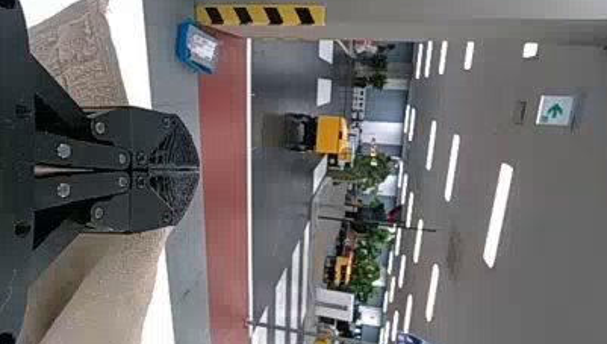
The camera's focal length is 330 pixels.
Prompt: How far into the scene is the surface at (515, 164), counting from the camera?
Response: The surface at (515, 164) sits about 345 cm away.

Prompt: Tell me the distance from the camera to the surface at (406, 320).
Response: It's roughly 907 cm from the lens.

Prompt: If I'm looking through this camera, how far away is the yellow vehicle @ (332, 135)?
Response: 472 cm or so.

Prompt: Which would the camera see as farther away: the surface at (453, 237) or the surface at (133, 14)?
Response: The surface at (453, 237).

Prompt: What's the range from the camera to the surface at (365, 94)?
Response: Somewhere near 1441 cm.

